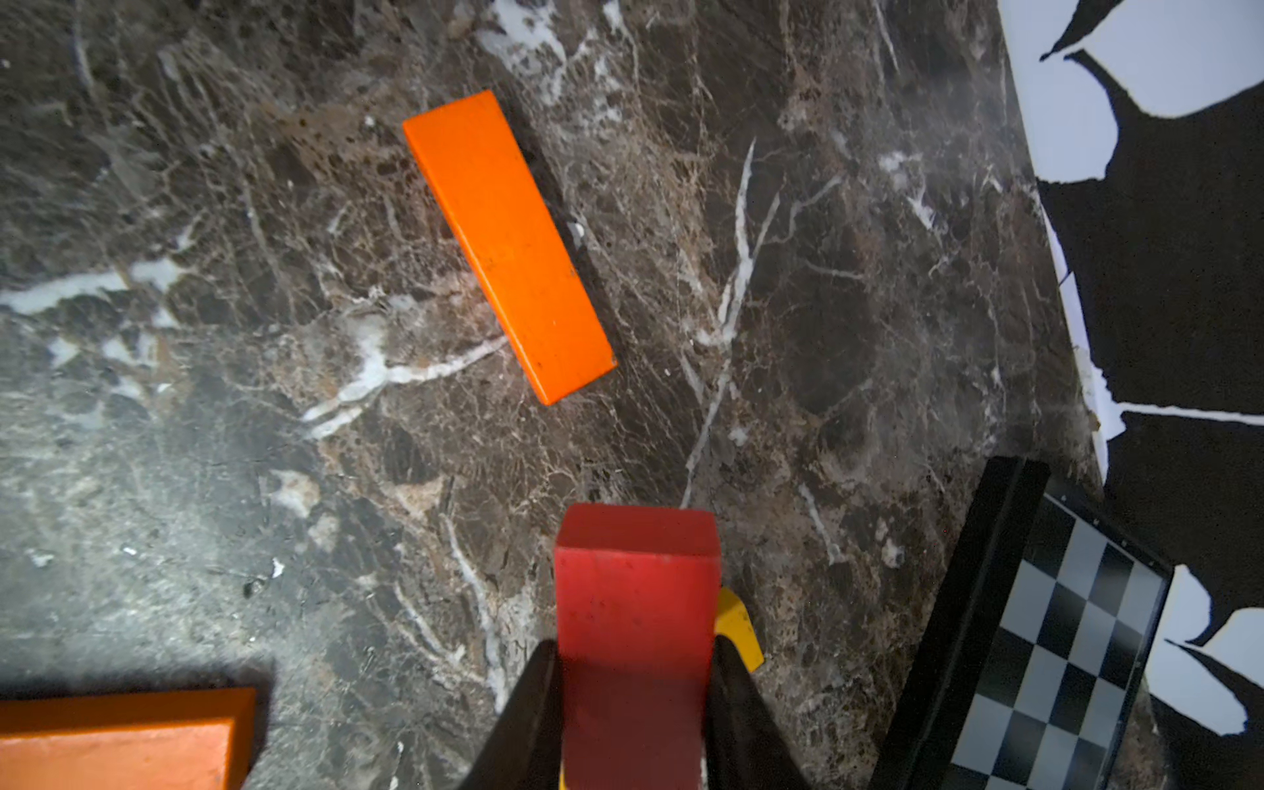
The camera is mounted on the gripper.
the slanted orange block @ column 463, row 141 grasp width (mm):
29
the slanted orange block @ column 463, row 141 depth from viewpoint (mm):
134
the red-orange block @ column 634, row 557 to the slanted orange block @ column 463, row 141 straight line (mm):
126
